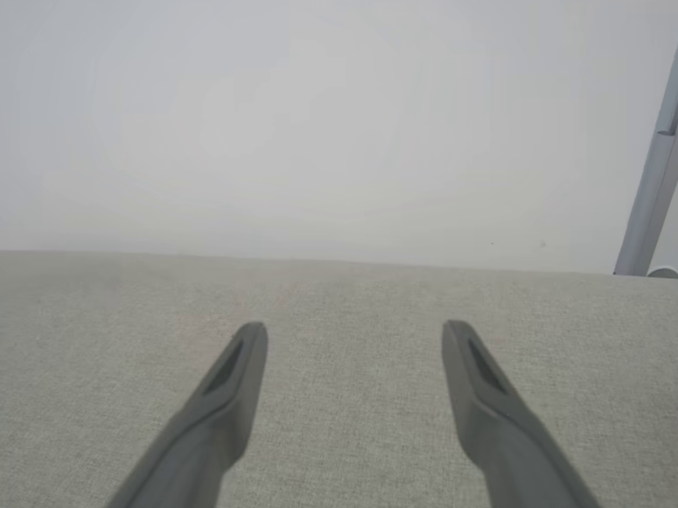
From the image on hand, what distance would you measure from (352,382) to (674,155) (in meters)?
0.527

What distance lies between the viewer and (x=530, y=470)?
7.0 cm

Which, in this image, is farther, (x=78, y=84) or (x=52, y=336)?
(x=78, y=84)

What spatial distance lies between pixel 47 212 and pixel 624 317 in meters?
0.797

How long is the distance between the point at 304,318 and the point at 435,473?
0.169 m

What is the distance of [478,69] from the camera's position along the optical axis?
1.700 feet

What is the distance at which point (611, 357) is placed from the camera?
305mm

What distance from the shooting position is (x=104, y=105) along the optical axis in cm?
60.1

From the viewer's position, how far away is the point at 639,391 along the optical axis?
27.6 cm

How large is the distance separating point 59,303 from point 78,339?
8.6 cm

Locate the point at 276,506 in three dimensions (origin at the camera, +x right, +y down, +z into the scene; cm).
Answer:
(-3.2, 13.1, 22.2)

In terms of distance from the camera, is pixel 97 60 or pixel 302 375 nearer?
pixel 302 375

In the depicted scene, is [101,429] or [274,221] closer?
[101,429]

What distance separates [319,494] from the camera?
226 millimetres

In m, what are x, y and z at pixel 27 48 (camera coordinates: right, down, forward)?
(-0.422, -0.279, 0.578)

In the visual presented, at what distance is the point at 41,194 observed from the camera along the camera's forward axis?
683 mm

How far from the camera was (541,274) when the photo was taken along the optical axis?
426mm

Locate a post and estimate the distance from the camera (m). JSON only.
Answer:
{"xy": [674, 112], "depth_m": 0.510}
